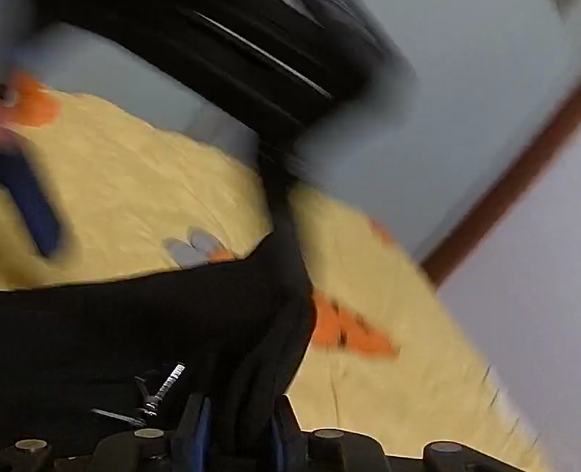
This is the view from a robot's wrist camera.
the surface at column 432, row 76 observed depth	100 centimetres
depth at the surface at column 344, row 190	111 centimetres
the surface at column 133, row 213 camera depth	32 centimetres
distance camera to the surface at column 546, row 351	119 centimetres
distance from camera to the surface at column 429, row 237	140 centimetres
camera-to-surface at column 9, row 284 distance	22 centimetres
